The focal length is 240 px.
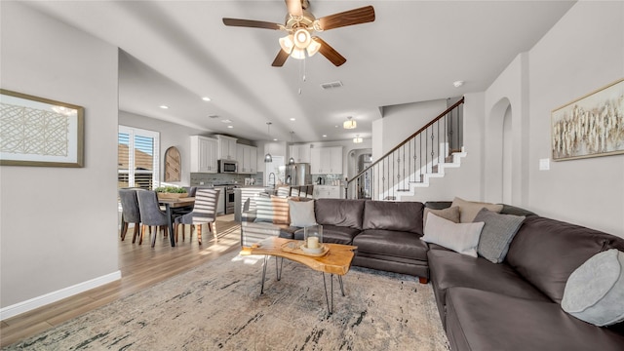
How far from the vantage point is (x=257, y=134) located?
772cm

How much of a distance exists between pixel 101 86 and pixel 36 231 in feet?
5.04

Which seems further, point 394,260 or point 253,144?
point 253,144

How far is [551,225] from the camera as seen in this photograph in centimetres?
177

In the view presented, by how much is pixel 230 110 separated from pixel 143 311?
3956mm

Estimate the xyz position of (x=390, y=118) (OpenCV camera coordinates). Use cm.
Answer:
(189, -137, 566)

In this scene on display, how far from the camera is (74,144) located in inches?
92.0

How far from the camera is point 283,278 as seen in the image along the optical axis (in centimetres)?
266

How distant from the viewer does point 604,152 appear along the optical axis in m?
1.72

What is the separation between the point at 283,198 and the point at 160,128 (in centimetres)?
428

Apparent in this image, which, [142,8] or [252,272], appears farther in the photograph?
[252,272]

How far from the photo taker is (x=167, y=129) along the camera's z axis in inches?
240

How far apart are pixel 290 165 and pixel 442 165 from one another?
17.9ft

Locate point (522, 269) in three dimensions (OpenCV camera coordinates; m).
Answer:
(1.58, 0.71, 1.78)

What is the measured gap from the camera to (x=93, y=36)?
2451mm

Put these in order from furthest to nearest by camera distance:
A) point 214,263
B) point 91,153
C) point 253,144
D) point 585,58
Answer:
point 253,144 → point 214,263 → point 91,153 → point 585,58

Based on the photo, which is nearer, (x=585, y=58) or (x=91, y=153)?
(x=585, y=58)

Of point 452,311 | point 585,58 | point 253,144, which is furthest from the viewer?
point 253,144

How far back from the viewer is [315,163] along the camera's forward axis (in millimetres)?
8898

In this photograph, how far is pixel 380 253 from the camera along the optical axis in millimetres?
2709

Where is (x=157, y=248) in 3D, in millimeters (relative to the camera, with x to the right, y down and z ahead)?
(-2476, 1164, 3771)

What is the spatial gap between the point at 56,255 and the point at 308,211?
2.71m

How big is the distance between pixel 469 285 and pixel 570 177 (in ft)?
4.83
